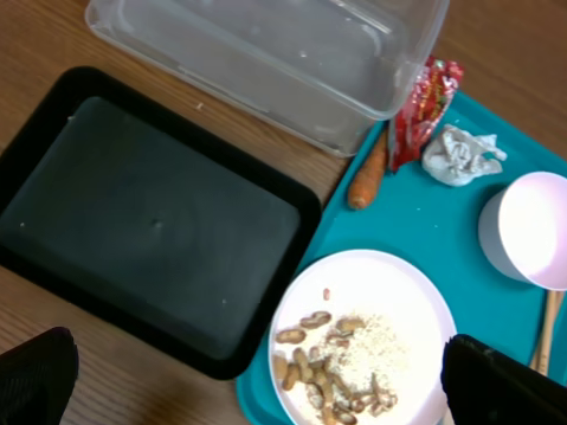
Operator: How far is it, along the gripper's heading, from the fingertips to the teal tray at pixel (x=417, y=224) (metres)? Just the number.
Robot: 0.292
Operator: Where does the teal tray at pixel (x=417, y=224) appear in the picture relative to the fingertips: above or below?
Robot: Above
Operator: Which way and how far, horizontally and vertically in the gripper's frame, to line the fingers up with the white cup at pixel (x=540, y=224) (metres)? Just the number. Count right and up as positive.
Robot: 0.304, -0.121
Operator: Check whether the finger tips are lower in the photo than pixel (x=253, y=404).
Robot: No
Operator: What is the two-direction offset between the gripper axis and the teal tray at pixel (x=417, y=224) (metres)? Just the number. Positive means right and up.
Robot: 0.166, -0.118
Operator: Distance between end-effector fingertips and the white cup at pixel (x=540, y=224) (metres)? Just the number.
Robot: 0.442
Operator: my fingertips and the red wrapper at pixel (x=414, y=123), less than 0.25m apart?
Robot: No
